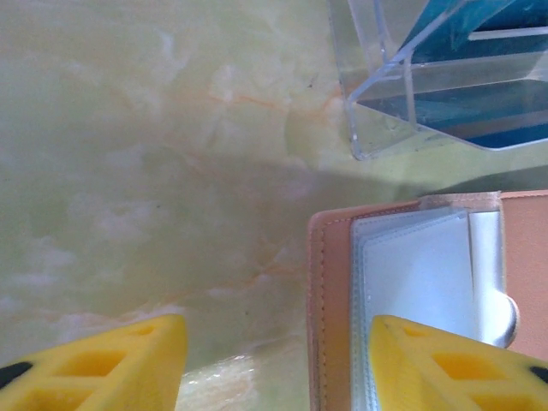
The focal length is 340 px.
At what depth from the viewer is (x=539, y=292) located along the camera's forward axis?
0.135m

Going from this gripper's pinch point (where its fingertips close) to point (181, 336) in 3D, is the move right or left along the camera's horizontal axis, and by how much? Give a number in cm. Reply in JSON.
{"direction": "left", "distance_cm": 2.6}

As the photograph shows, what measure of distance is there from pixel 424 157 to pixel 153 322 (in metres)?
0.113

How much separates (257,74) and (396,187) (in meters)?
0.066

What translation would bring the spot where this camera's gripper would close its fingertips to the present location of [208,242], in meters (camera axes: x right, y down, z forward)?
(-0.022, -0.018, 0.012)

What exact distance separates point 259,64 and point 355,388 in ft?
0.335

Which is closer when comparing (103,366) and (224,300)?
(103,366)

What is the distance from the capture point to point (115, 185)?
9.8 centimetres

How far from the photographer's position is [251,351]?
0.114 meters

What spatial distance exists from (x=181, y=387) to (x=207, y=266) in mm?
40

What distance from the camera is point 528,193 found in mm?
135

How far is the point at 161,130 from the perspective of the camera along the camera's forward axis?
102 mm

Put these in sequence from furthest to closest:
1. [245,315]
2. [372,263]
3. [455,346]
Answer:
[245,315]
[372,263]
[455,346]

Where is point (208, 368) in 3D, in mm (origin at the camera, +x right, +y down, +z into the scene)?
(-21, 53, 110)

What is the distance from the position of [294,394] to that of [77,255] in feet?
0.283

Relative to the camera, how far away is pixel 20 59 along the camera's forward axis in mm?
90

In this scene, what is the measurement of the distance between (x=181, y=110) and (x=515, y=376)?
0.103 m

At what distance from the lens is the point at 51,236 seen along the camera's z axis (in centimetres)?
9.4

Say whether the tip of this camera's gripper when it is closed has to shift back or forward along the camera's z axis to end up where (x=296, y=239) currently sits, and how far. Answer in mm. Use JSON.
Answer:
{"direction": "forward", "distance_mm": 22}

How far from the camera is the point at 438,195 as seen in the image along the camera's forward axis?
118 mm

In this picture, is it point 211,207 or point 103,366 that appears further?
point 211,207

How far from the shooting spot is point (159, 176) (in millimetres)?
102

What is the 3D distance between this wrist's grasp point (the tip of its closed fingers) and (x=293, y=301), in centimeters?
2.3

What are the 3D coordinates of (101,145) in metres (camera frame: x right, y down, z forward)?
(-0.050, -0.017, 0.097)

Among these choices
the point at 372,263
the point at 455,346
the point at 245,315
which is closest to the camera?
the point at 455,346

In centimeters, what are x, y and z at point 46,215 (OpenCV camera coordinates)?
(-6.4, 0.3, 9.3)
